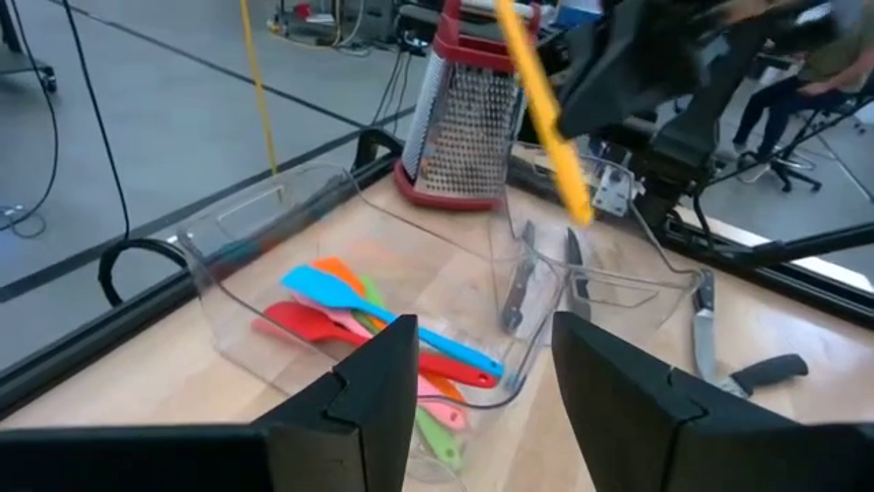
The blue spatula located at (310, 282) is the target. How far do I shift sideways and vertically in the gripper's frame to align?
It's 12.8 cm left and 10.7 cm down.
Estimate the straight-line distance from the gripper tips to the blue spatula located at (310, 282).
My estimate: 31.4 cm.
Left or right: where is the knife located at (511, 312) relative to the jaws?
The answer is right.
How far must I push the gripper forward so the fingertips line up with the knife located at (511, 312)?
30.5 cm ahead.
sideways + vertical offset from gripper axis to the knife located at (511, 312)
Move the gripper 6.0 cm right and 15.7 cm down.
